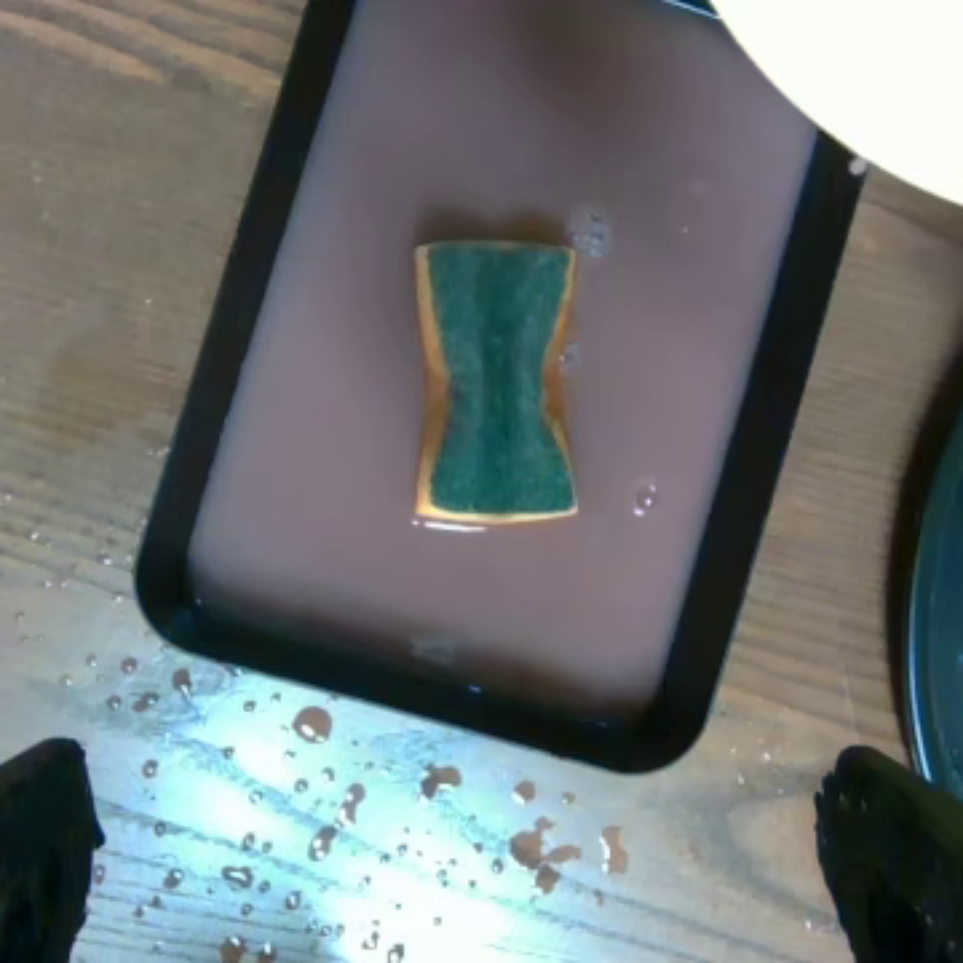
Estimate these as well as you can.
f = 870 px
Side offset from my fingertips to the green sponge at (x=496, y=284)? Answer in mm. Right 12 millimetres.
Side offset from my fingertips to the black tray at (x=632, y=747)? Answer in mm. Right 63 millimetres.
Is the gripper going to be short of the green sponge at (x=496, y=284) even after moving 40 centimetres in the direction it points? No.
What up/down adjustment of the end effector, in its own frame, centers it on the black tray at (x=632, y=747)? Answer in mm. Down 152 millimetres.
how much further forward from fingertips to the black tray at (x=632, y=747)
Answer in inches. 6.7 inches.
